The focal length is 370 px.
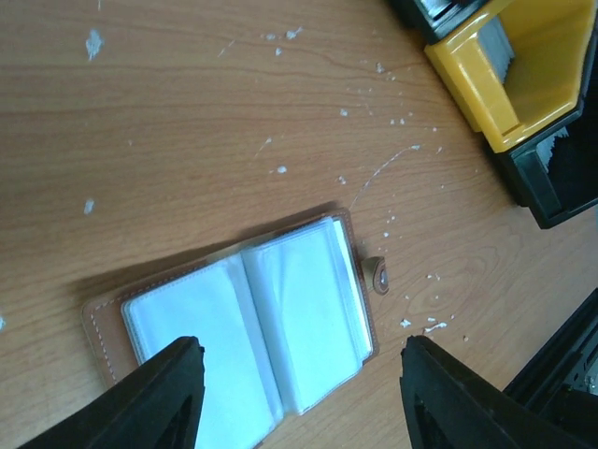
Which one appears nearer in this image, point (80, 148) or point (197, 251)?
point (80, 148)

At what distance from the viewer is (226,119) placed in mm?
196

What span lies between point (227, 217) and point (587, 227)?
603mm

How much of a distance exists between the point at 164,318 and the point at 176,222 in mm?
46

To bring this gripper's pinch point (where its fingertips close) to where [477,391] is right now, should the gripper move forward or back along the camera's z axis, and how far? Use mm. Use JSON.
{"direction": "back", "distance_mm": 31}

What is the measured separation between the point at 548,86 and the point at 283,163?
0.874 ft

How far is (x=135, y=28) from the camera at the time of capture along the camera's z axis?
16.9 cm

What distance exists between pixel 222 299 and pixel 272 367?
0.050 meters

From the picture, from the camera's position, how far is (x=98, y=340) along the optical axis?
0.155 meters

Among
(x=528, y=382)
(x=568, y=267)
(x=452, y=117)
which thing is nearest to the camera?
(x=452, y=117)

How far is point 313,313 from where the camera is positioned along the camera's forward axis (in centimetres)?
20.7

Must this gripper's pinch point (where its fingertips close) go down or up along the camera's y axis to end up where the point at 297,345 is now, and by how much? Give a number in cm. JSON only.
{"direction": "down", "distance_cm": 3.1}

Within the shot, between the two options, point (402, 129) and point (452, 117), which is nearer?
point (402, 129)

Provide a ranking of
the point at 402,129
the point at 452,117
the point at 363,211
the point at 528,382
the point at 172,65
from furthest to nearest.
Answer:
the point at 528,382 > the point at 452,117 > the point at 402,129 > the point at 363,211 > the point at 172,65

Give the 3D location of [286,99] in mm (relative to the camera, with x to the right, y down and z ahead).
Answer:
(-6, -76, 220)

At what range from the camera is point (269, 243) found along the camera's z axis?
0.634 ft

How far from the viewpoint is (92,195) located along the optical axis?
156 mm

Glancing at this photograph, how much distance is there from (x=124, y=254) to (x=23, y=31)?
0.319 ft

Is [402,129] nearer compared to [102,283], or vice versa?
[102,283]

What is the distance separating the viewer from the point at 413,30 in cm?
30.0

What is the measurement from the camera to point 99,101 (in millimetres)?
159

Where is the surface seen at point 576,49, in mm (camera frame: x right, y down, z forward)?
(252, -158, 324)

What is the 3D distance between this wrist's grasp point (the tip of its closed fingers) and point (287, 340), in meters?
0.105

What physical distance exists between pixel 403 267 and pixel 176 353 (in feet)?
0.744

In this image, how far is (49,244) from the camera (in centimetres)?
14.6

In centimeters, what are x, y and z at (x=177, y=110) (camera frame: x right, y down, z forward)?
(-5.8, -5.7, 18.0)

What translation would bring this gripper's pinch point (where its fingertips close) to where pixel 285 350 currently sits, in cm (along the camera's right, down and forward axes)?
(-0.7, 3.2, 10.0)
